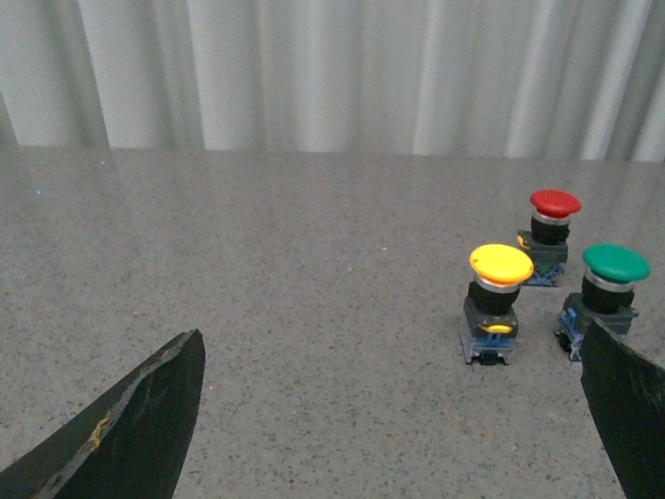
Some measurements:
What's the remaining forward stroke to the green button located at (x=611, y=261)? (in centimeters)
The green button located at (x=611, y=261): 16 cm.
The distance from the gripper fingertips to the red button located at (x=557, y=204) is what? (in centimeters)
Estimated at 30 cm.
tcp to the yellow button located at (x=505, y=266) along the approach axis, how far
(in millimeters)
That'd be 155 mm.
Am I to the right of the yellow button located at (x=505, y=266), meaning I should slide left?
no
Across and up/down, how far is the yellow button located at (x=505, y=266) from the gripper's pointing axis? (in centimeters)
It's 9 cm right and 8 cm down.
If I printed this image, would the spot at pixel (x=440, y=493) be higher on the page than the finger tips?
No.
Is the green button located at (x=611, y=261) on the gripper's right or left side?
The answer is right.
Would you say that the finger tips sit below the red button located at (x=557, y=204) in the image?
Yes.
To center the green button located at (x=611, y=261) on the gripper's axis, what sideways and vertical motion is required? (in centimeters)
It's 16 cm right and 8 cm down.
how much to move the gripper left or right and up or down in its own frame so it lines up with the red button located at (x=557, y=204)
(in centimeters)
It's 16 cm right and 8 cm down in the gripper's frame.
